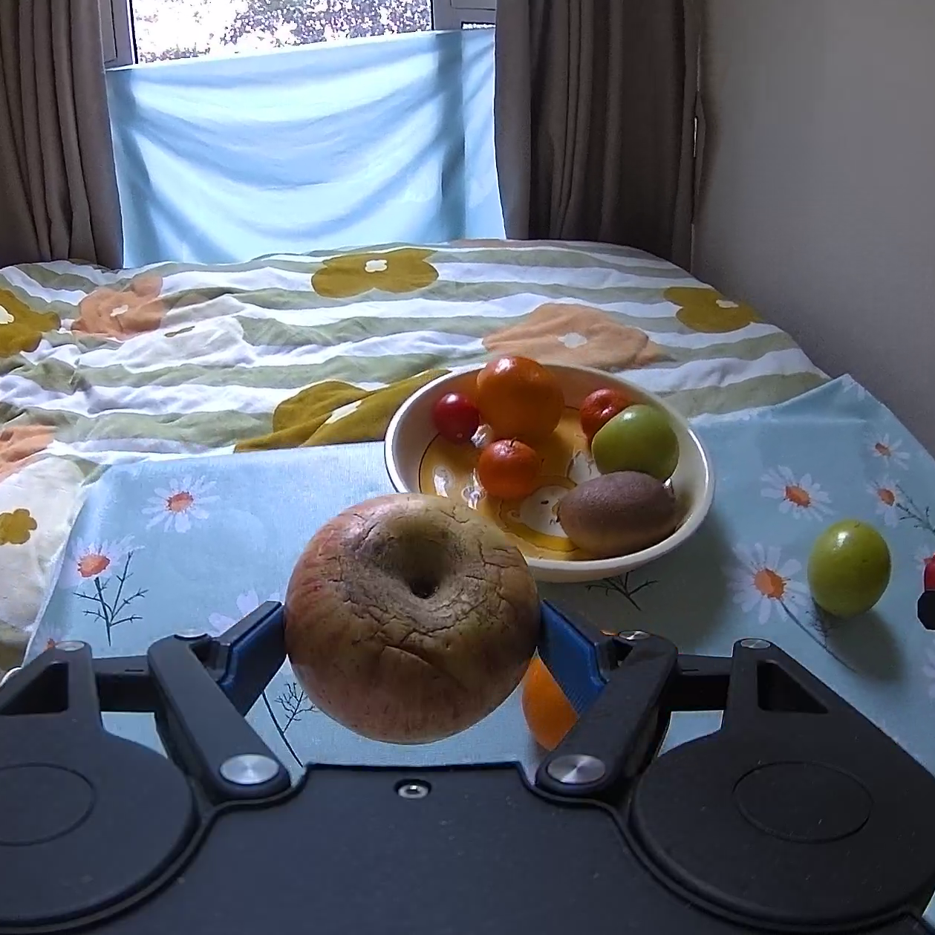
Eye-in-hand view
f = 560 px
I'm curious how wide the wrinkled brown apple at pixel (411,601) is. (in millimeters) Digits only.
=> 61
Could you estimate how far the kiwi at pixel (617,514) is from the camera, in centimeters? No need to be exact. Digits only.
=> 27
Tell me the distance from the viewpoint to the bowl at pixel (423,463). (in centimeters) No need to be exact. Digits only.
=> 35
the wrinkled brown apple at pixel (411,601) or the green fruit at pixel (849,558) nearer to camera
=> wrinkled brown apple
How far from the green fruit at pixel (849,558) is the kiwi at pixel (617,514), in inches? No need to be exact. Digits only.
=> 5
